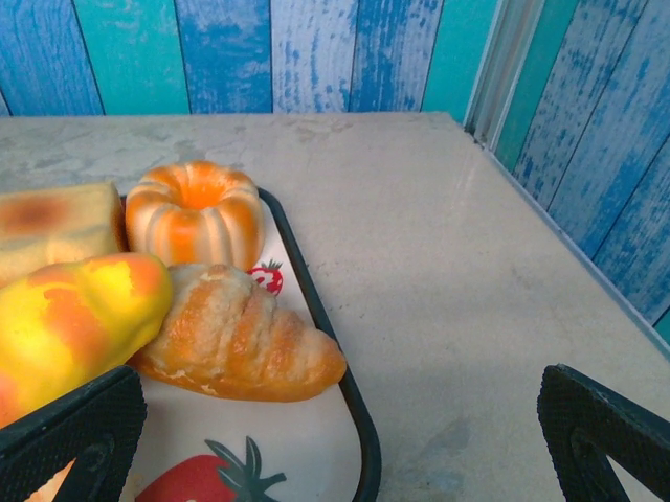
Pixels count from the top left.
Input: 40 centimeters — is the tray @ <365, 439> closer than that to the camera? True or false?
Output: True.
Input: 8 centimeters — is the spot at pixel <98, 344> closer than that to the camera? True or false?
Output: False.
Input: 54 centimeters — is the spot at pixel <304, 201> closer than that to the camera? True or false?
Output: True.
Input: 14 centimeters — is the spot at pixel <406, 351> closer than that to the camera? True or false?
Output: False.
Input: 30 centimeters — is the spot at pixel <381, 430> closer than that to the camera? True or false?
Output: True.
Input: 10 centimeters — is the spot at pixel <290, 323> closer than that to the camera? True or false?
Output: False.
